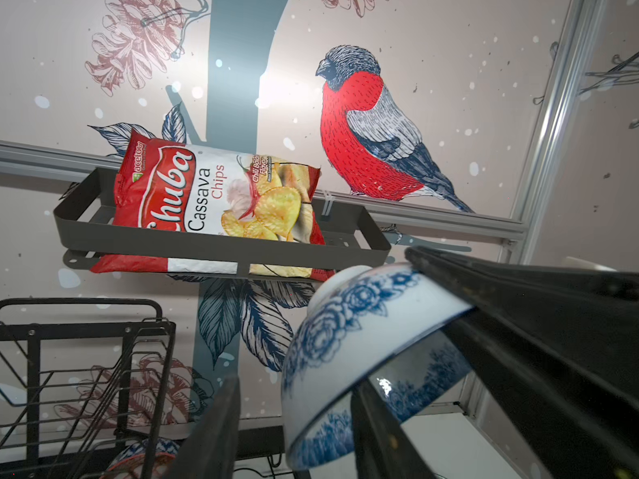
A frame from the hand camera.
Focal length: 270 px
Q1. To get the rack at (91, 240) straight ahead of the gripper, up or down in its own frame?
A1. down

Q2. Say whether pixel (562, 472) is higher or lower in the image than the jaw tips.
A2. lower

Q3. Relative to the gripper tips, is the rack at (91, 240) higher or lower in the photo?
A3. higher

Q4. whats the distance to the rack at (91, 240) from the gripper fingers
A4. 29.0 cm

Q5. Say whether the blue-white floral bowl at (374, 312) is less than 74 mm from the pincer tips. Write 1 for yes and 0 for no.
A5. 1

